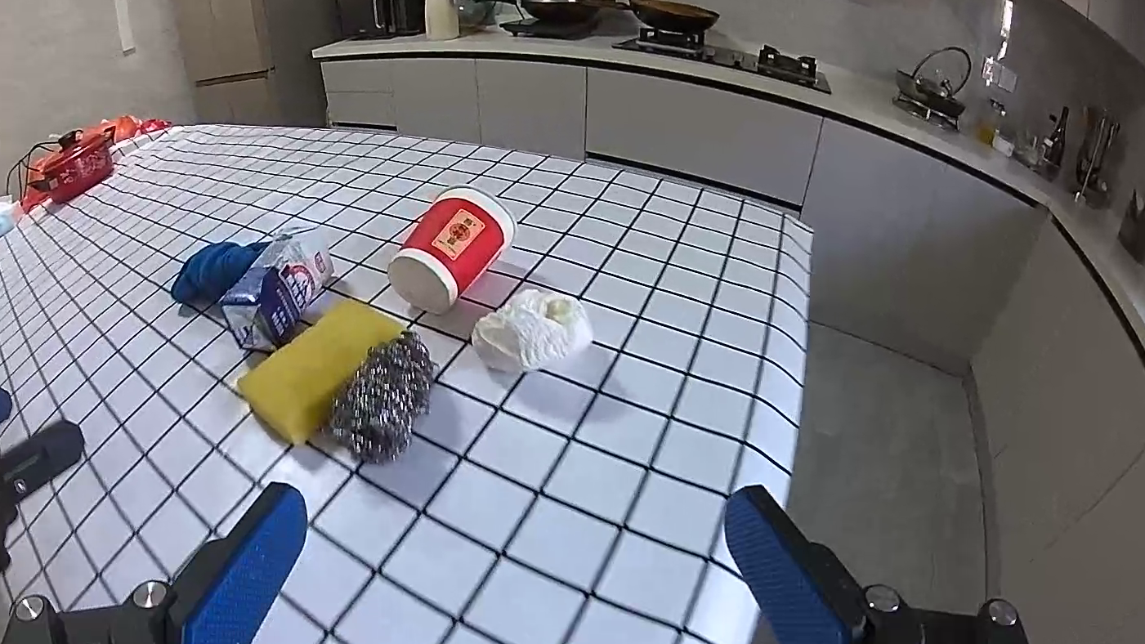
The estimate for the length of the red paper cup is 0.096 metres.
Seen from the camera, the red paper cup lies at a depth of 0.335 metres.
